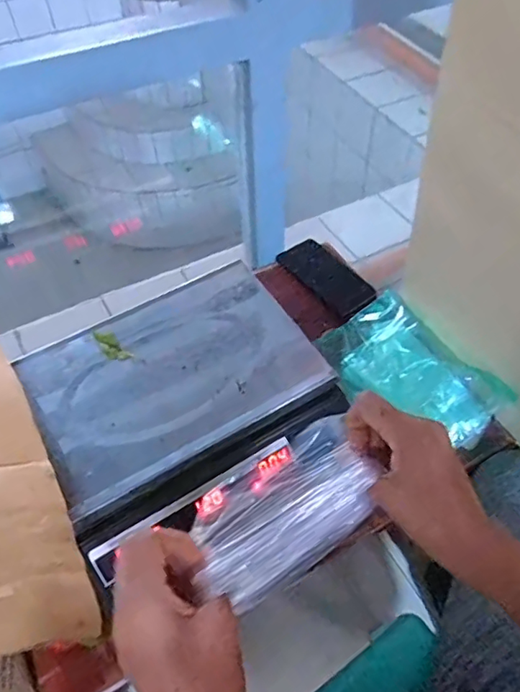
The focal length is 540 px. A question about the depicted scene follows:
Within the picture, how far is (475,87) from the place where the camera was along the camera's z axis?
0.497m

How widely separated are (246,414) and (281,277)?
0.329 metres

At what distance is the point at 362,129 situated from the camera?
193.4cm

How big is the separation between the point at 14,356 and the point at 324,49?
64.23 inches

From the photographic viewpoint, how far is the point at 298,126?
7.415 ft

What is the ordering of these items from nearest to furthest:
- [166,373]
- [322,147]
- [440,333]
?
[166,373]
[440,333]
[322,147]

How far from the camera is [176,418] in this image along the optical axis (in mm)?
601

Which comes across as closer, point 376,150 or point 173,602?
point 173,602

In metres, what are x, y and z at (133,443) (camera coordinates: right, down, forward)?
(-0.135, 0.105, 0.583)

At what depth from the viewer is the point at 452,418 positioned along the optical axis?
669 mm

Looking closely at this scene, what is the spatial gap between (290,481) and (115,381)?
12.07 inches

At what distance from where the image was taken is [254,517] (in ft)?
1.281

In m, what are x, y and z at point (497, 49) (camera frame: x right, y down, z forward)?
(0.201, -0.250, 0.455)

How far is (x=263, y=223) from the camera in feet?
2.800

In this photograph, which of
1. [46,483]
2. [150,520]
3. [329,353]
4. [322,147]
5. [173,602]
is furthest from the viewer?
[322,147]

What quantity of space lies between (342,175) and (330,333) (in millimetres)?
1478

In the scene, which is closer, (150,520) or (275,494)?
(275,494)

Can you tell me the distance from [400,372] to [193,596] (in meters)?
0.452

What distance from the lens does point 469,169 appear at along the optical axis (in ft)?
1.808

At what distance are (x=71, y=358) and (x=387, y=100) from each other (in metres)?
1.569

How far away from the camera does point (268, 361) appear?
2.069 feet

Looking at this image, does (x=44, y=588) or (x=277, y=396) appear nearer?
(x=44, y=588)

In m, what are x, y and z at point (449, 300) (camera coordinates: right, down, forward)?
(0.235, -0.057, 0.665)
